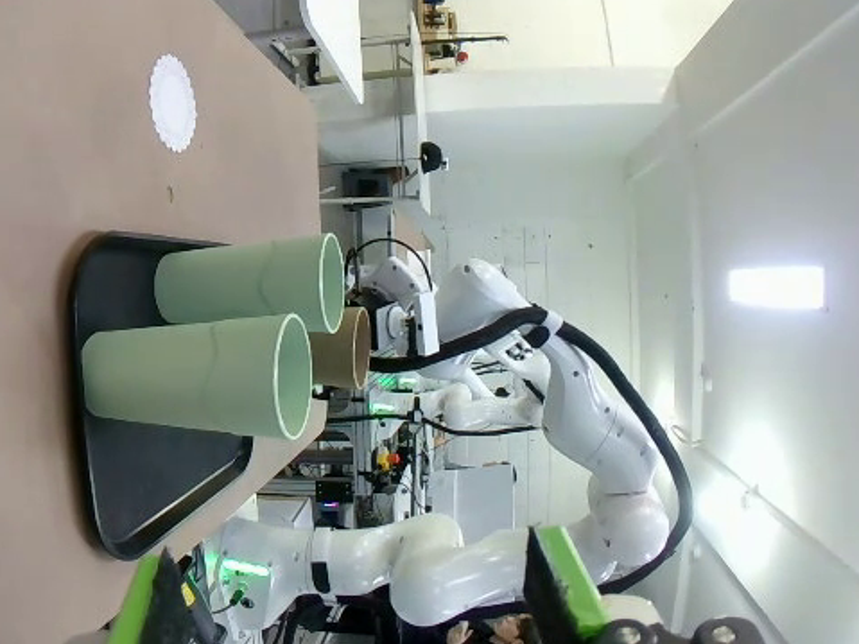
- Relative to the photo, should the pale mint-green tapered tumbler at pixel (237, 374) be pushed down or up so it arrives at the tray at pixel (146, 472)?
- down
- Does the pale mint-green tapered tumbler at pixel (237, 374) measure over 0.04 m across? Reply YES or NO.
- YES
